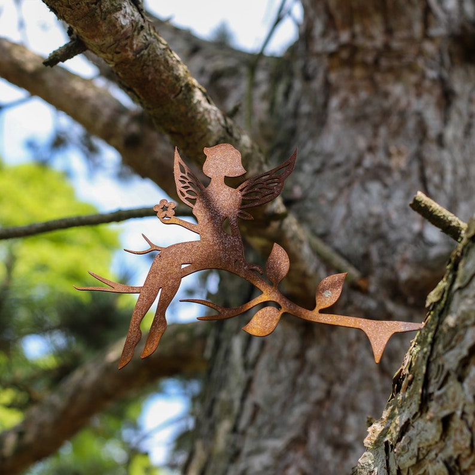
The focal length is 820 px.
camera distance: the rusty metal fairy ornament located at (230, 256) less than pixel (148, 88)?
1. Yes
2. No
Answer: 1
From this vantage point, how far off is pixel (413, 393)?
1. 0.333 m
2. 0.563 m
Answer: 2
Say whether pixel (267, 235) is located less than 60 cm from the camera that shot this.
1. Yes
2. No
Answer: 2
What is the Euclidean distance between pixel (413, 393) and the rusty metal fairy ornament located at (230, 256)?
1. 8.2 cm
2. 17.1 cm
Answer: 2
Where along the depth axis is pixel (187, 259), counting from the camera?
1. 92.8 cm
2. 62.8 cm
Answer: 2
